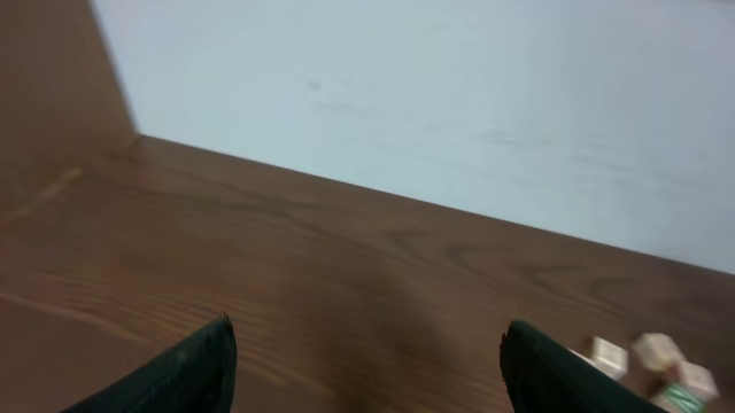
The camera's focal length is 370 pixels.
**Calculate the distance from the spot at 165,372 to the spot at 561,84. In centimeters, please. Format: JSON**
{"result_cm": 52}

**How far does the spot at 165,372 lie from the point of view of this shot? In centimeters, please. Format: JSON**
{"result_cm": 7}

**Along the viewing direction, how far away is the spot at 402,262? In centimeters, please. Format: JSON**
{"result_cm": 54}

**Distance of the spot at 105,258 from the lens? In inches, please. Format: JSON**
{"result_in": 19}

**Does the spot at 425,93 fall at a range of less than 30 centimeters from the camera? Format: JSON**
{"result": false}

